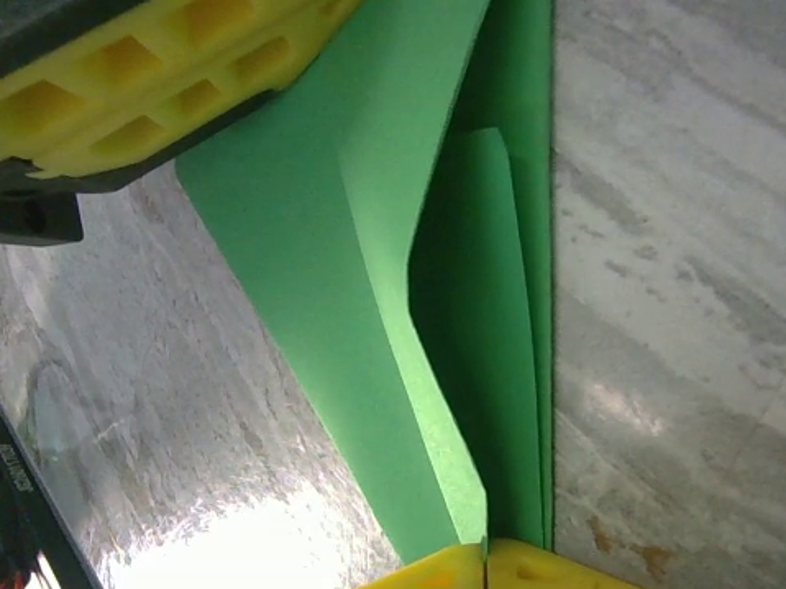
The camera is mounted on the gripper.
- Align with the green paper at (309, 191): left or right?
- Left.
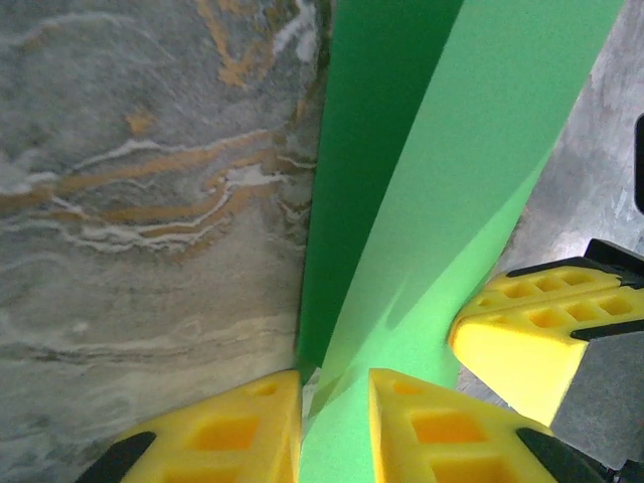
- Align with the green paper at (517, 57): left or right?
- Right.
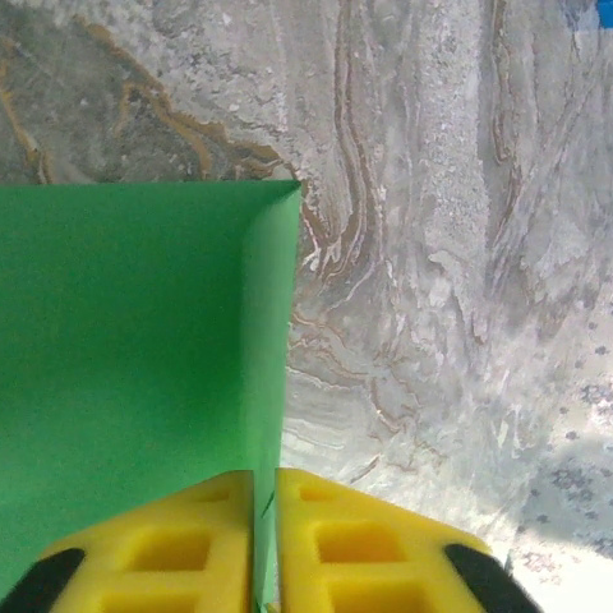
- Align with the green paper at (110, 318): left or right?
- Left.
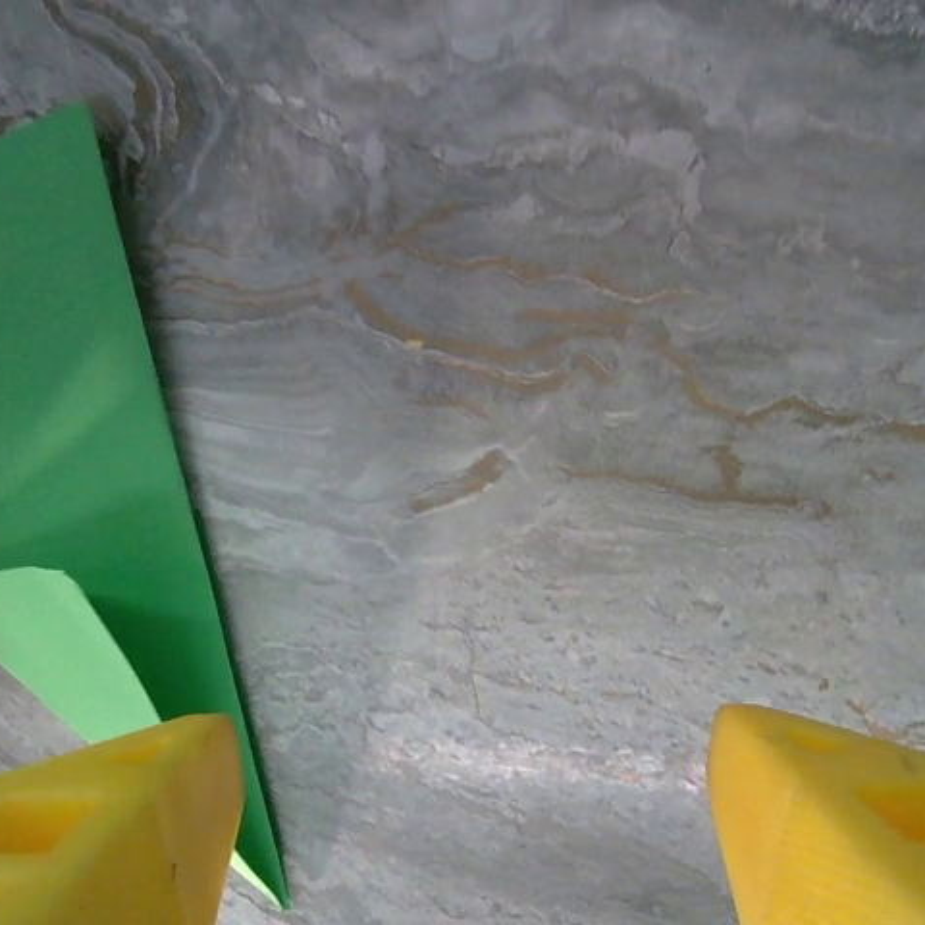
- Align with the green paper at (51, 530): left or right?
- Left.
